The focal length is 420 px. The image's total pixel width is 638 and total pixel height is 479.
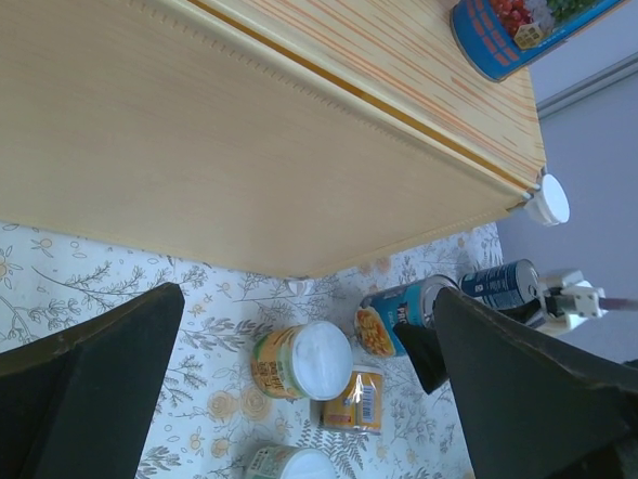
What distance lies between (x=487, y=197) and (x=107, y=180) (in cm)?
25.7

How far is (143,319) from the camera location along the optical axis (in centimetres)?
11.9

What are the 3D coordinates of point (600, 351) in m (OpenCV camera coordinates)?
(0.522, 0.208, 0.776)

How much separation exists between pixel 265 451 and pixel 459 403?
1.142ft

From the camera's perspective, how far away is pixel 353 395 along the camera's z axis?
463mm

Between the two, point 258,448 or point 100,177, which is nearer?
point 100,177

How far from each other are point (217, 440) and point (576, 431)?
0.410 m

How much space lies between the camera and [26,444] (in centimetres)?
7.3

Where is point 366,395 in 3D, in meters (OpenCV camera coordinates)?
(0.053, 0.173, 0.467)

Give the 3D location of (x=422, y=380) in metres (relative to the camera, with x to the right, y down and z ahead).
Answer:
(0.106, 0.144, 0.429)

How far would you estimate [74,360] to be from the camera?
87 millimetres

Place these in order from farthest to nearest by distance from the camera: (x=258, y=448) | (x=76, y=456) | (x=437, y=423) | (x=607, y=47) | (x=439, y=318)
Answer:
(x=607, y=47), (x=437, y=423), (x=258, y=448), (x=439, y=318), (x=76, y=456)

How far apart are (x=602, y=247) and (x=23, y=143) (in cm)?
90.9

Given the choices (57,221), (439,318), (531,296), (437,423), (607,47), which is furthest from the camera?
(607,47)

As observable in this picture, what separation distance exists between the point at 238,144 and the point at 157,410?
280 millimetres

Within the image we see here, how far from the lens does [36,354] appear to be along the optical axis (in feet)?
0.275

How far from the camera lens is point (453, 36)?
0.918 ft

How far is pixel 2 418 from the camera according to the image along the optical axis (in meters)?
0.067

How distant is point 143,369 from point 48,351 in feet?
0.119

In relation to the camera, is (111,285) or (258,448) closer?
(111,285)

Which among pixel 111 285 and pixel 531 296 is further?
pixel 531 296

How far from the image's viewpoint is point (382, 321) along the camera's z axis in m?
0.490

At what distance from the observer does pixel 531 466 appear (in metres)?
0.079
